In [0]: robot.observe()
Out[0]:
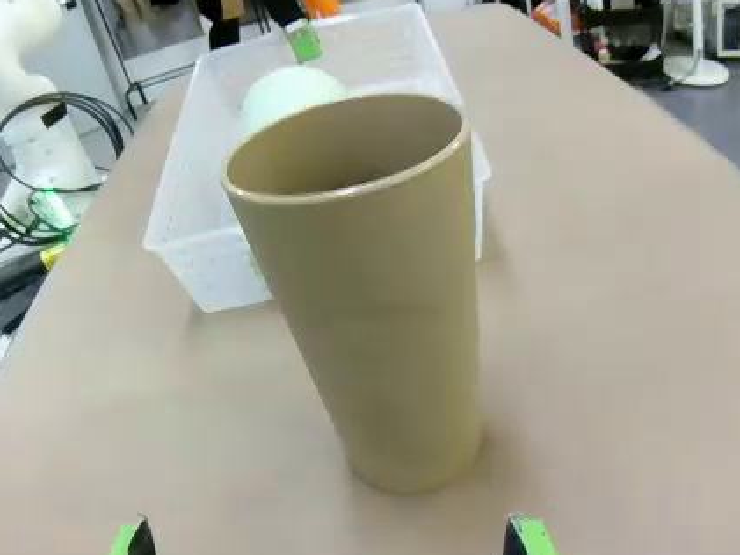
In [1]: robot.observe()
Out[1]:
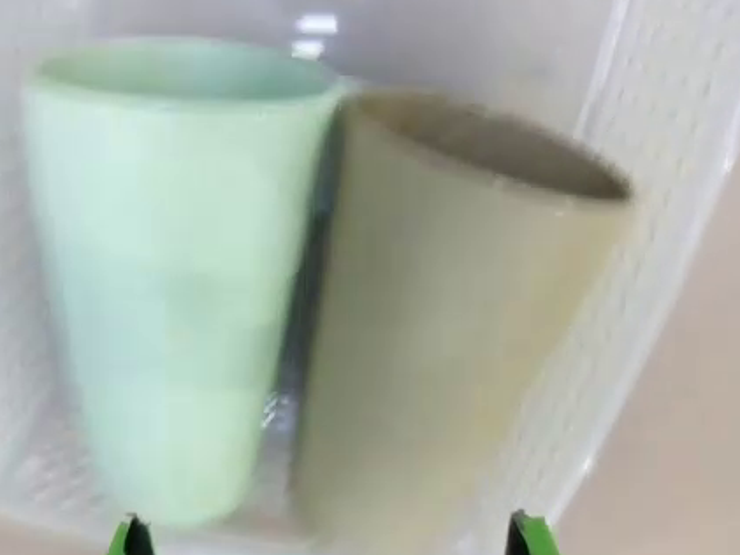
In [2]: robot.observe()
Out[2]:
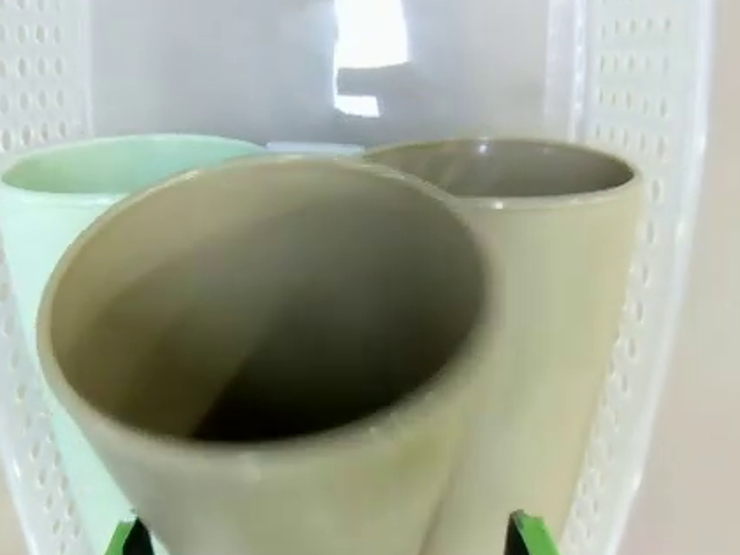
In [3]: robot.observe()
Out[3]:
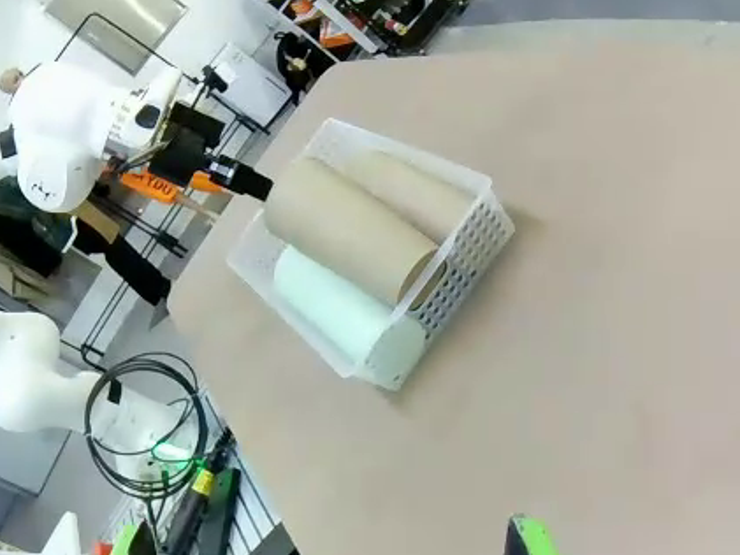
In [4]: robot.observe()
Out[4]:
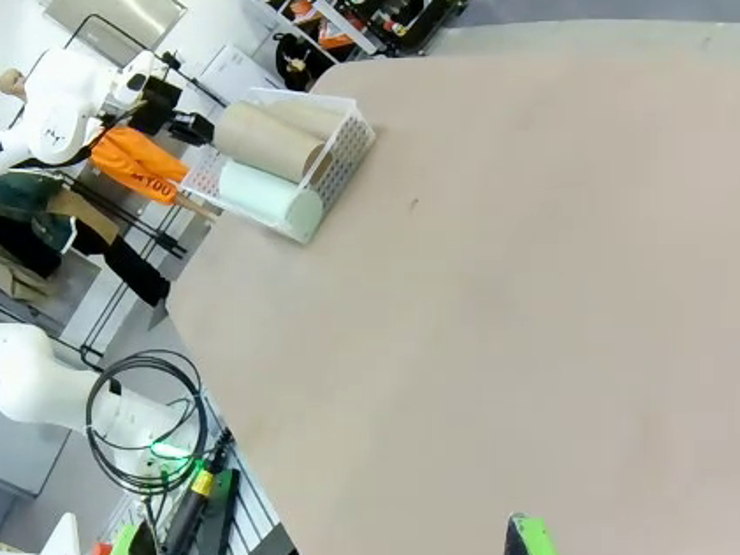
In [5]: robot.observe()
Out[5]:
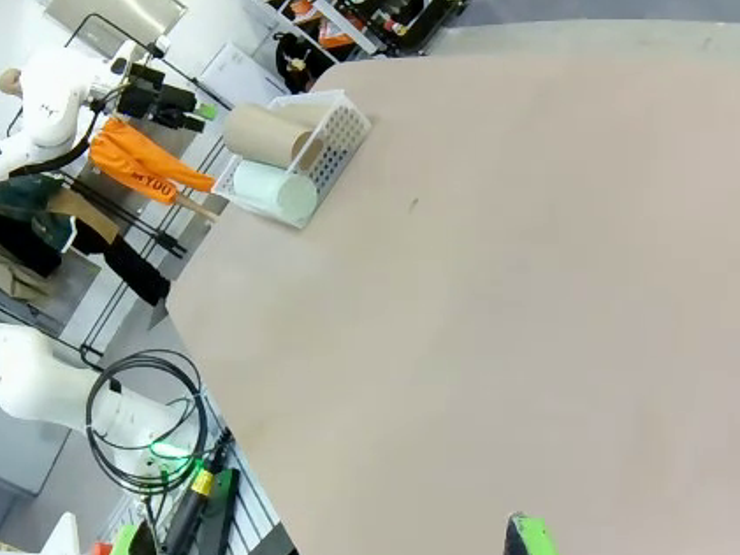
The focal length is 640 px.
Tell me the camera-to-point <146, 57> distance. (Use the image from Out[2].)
Point <146, 57> sits about 25 centimeters away.
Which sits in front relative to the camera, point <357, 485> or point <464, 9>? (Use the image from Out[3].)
The nearer one is point <357, 485>.
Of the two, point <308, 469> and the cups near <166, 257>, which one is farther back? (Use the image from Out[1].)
Point <308, 469> lies farther out.
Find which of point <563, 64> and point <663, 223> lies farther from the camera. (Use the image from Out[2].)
Point <563, 64> is the farther one.
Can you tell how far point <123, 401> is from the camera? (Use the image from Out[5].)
About 104 centimeters.
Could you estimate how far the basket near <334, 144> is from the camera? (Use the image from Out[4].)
Its depth is about 88 centimeters.
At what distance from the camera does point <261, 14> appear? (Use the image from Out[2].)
That's 25 centimeters.
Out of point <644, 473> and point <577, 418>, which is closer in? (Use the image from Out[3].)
Point <644, 473>.
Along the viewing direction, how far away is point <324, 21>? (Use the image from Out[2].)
Approximately 25 centimeters.
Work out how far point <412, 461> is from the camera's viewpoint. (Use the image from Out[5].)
It's roughly 53 centimeters from the lens.
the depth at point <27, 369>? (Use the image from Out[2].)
20 centimeters or so.
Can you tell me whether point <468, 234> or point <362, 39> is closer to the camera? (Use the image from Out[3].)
Point <468, 234> is closest.
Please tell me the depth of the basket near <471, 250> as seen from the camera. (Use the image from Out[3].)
Roughly 56 centimeters.
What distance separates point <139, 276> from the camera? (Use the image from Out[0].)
Close to 50 centimeters.
